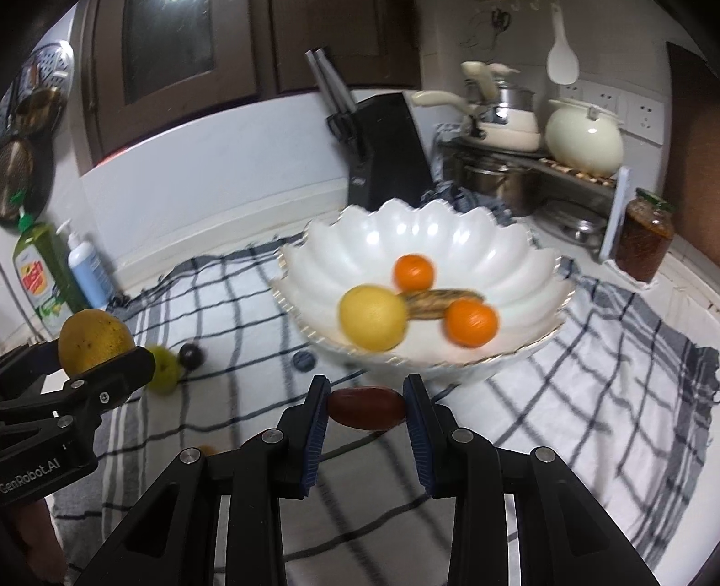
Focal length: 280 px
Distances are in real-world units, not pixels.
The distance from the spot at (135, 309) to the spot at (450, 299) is 448 millimeters.
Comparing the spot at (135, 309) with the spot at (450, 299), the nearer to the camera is the spot at (450, 299).
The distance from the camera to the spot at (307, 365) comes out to 238 millimeters.
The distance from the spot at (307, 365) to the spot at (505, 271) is 242 millimeters.
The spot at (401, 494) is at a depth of 148 millimeters.
